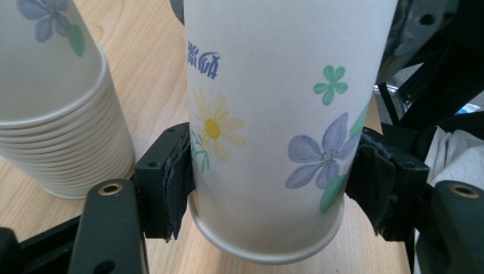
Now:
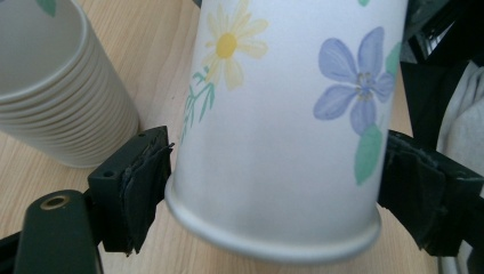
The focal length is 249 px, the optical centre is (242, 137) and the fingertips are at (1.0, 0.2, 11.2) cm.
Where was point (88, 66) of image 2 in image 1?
[99, 102]
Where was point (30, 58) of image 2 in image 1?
[50, 91]
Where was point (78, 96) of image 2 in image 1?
[84, 128]
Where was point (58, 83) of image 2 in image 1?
[70, 115]
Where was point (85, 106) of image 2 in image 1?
[88, 138]
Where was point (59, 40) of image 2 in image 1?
[80, 78]
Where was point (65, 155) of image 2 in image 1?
[54, 184]
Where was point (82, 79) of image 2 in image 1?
[92, 112]
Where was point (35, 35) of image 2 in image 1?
[61, 72]
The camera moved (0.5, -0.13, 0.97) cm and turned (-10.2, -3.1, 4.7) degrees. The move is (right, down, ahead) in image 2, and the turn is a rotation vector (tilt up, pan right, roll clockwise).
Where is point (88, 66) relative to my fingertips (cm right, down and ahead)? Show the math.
In image 1: (99, 102)
Lens distortion: small
Without the rotation = (99, 102) rotated by (10.2, 3.1, -4.7) degrees = (107, 69)
Parallax in x = 107 - 88 = 19 px
Pixels from centre = 107 - 242 = -135 px
Depth = (focal length * move right - pixels from centre * move ahead) / parallax = (249 * 0.5 - (-135) * 0.97) / 19 = (124.5 - (-130.95)) / 19 = 255.45 / 19 = 13.4 cm
Right of the camera = (x - centre x) * depth / focal length = (88 - 242) * 13.4 / 249 = -8.3 cm
Down from the camera = (y - centre y) * depth / focal length = (66 - 137) * 13.4 / 249 = -3.8 cm
Offset = (right, down, depth) - fingertips = (-8.3, -3.8, 13.4) - (1.0, 0.2, 11.2) = (-9.3, -4.0, 2.2) cm
Between the fingers? no
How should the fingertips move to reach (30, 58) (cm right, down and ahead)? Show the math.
In image 1: (50, 91)
Lens distortion: small
Without the rotation = (50, 91) rotated by (10.2, 3.1, -4.7) degrees = (58, 62)
Parallax in x = 58 - 30 = 28 px
Pixels from centre = 58 - 242 = -184 px
Depth = (focal length * move right - pixels from centre * move ahead) / parallax = (249 * 0.5 - (-184) * 0.97) / 28 = (124.5 - (-178.48)) / 28 = 302.98 / 28 = 10.8 cm
Right of the camera = (x - centre x) * depth / focal length = (30 - 242) * 10.8 / 249 = -9.2 cm
Down from the camera = (y - centre y) * depth / focal length = (58 - 137) * 10.8 / 249 = -3.4 cm
Offset = (right, down, depth) - fingertips = (-9.2, -3.4, 10.8) - (1.0, 0.2, 11.2) = (-10.2, -3.6, -0.4) cm
Between the fingers? no
